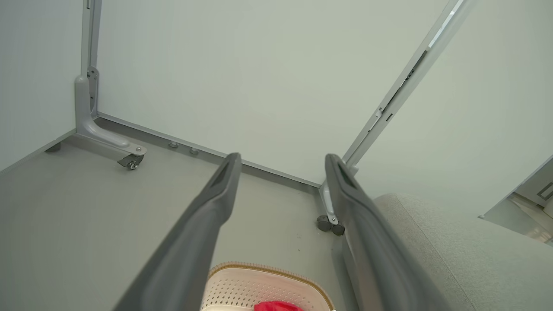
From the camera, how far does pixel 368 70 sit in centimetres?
71.4

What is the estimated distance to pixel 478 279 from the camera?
411mm

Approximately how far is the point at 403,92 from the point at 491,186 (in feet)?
2.60

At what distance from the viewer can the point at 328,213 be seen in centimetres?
84.4

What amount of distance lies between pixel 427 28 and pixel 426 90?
211mm

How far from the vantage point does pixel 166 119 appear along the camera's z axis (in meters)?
0.76

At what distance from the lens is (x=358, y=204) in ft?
0.25

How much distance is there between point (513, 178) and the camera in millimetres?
1013

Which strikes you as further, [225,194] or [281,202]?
[281,202]

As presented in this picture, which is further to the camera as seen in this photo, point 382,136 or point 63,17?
point 382,136

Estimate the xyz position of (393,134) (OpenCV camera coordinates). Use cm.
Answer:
(46.6, -6.0, 84.5)

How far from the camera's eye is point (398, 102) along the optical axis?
0.78 meters

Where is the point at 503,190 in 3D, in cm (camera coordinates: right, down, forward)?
(118.6, 21.7, 105.4)

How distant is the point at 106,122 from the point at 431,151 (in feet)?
4.31

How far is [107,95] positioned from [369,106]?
0.92m

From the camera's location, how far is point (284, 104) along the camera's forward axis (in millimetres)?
757

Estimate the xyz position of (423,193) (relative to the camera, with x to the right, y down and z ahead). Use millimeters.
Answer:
(714, 216, 1020)

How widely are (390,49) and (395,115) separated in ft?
0.81

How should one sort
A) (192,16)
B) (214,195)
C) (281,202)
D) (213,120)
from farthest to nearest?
(281,202)
(213,120)
(192,16)
(214,195)

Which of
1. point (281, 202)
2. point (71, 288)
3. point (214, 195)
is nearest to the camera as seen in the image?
point (214, 195)

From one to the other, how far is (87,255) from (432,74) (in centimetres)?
113.5

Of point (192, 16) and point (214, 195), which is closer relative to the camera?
point (214, 195)

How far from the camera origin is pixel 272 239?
0.71 metres
